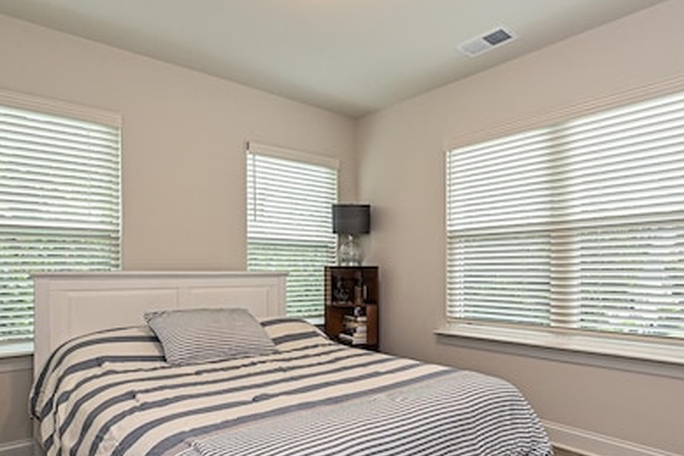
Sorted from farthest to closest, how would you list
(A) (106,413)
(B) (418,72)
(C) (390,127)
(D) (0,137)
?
(C) (390,127), (B) (418,72), (D) (0,137), (A) (106,413)

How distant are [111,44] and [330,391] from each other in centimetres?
270

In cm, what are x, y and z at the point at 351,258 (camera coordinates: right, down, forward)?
(11, 29, 440)

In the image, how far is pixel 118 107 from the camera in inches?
135

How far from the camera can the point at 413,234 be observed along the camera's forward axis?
13.2ft

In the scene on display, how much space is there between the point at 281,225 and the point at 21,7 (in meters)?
2.04

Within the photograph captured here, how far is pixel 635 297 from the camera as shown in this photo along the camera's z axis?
2.58m

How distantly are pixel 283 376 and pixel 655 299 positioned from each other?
6.68 ft

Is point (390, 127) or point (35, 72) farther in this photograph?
point (390, 127)

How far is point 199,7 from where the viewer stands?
291cm

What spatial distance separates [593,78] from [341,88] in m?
1.87

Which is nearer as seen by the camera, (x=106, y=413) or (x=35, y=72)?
(x=106, y=413)

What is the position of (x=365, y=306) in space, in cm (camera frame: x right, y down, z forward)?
(22, 67, 408)

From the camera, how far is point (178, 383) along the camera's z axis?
2146mm

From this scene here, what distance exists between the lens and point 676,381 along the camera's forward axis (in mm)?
2359

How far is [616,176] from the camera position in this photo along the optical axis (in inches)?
107

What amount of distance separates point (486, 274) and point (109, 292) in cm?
249

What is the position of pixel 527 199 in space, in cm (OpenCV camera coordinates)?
(127, -19, 322)

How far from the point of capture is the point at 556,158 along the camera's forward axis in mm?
3057

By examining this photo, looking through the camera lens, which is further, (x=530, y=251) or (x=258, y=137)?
(x=258, y=137)

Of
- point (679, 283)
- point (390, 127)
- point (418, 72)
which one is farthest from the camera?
point (390, 127)

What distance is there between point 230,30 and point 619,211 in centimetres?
254

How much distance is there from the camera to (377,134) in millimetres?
4438
